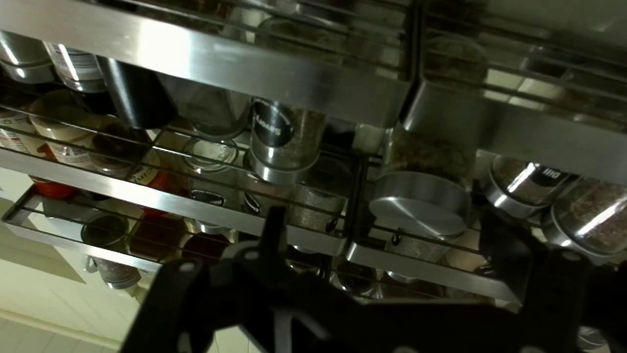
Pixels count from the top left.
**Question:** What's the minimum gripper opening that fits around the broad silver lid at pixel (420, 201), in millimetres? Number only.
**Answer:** 41

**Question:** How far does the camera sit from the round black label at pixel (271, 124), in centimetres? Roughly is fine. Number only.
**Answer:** 19

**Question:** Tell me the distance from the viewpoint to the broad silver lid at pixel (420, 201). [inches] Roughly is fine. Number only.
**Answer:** 6

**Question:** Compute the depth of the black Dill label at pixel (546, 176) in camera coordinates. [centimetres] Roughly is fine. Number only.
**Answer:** 20

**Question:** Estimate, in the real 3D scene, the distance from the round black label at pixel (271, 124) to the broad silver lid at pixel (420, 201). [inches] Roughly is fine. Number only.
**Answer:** 3

